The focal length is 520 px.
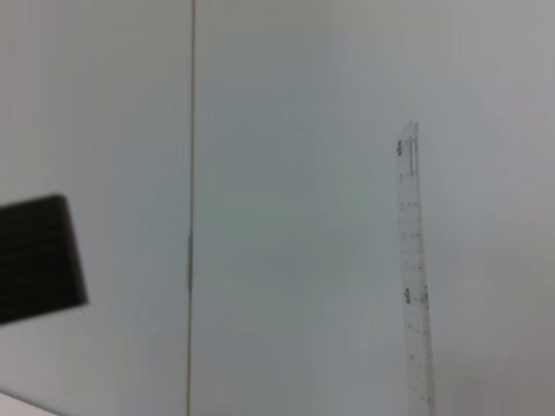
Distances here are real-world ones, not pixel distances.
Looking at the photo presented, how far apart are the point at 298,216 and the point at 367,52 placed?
5.01 inches

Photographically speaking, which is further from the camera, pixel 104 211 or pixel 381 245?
pixel 104 211

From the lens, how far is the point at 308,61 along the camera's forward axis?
390 millimetres

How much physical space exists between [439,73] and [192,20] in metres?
0.224

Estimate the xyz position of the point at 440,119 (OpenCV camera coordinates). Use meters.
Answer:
(0.101, -0.058, 0.338)

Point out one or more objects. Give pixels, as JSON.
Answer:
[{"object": "ruler", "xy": [414, 269]}]

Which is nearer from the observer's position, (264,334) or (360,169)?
(360,169)

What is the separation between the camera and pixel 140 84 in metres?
0.488

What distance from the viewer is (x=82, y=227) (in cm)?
53.8

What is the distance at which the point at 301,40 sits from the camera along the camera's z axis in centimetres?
39.3

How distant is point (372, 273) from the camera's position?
36.7 centimetres

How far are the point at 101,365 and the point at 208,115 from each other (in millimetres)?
276

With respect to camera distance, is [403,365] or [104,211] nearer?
[403,365]

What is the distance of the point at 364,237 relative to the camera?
36.9 cm

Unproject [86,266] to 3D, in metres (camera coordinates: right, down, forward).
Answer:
(-0.200, 0.058, 0.538)

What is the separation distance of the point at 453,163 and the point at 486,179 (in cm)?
2.3

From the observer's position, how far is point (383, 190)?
1.181 feet

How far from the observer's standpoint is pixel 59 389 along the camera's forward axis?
56.8 centimetres
